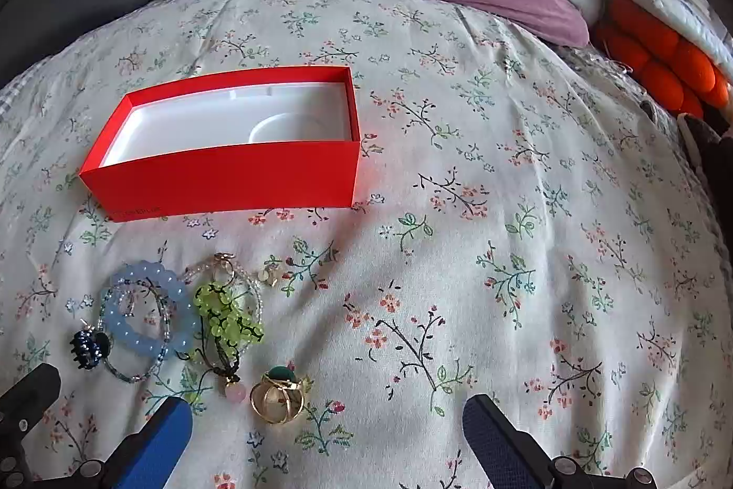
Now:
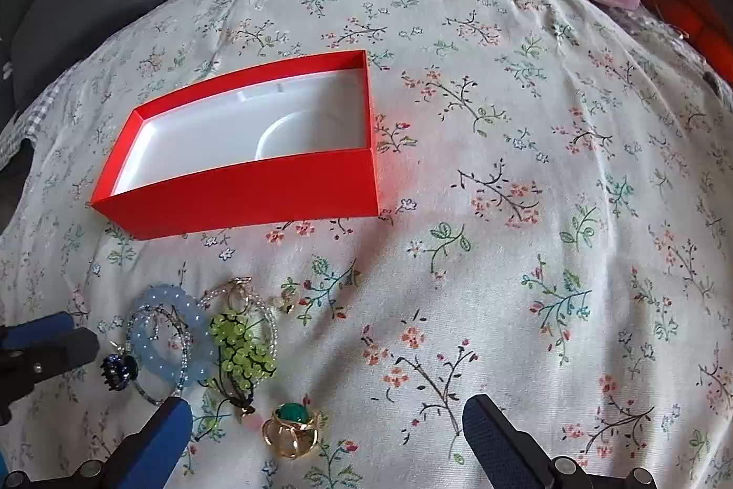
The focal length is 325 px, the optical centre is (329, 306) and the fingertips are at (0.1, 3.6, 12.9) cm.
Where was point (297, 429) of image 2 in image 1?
[288, 388]
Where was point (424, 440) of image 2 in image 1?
[407, 395]
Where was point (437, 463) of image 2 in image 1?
[421, 415]
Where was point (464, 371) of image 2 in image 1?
[435, 333]
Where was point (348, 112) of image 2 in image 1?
[331, 117]
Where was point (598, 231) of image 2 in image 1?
[537, 225]
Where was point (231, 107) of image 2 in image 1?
[221, 104]
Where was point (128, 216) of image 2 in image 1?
[112, 192]
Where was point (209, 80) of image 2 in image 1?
[202, 76]
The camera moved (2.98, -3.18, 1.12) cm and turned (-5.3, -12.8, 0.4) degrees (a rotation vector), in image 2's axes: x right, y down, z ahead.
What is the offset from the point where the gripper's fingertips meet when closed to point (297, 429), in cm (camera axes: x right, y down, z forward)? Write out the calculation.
In image 1: (288, 388)
Lens distortion: small
Without the rotation = (288, 388) rotated by (5.3, 12.8, -0.4) degrees = (362, 356)
Disparity in y = 356 - 429 = -73 px
Pixels from centre = 356 - 306 = 50 px
Depth = (focal length * move down - pixels from centre * move ahead) / disparity = (325 * (-3.18) - 50 * 1.12) / (-73) = (-1033.5 - 56) / (-73) = -1089.5 / (-73) = 14.9 cm
Right of the camera ≈ -1.6 cm
Down from the camera ≈ 6.0 cm
From the fingertips = (right, down, depth) - fingertips = (-1.6, 6.0, 14.9) - (0.1, 3.6, 12.9) = (-1.7, 2.4, 2.0) cm
If I closed now, would that point be between the fingertips? no
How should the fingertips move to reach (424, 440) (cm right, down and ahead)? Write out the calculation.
In image 1: (407, 395)
Lens distortion: too large to triangulate
Depth by eye ≈ 13.7 cm
Right of the camera ≈ 4.4 cm
Down from the camera ≈ 6.3 cm
From the fingertips = (right, down, depth) - fingertips = (4.4, 6.3, 13.7) - (0.1, 3.6, 12.9) = (4.3, 2.7, 0.8) cm
If I closed now, would that point be between the fingertips? no
